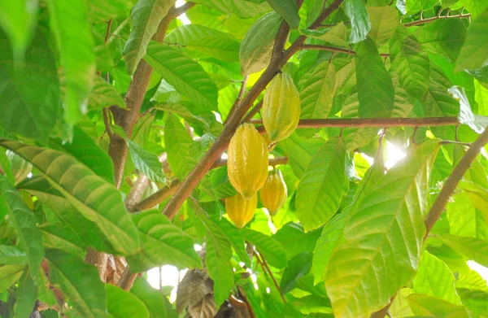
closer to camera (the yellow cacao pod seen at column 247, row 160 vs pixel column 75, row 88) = pixel column 75, row 88
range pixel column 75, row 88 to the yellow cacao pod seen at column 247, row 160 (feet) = 2.7
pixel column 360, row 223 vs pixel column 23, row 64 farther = pixel column 360, row 223
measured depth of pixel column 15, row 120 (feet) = 4.0
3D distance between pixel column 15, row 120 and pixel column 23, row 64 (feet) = 0.3
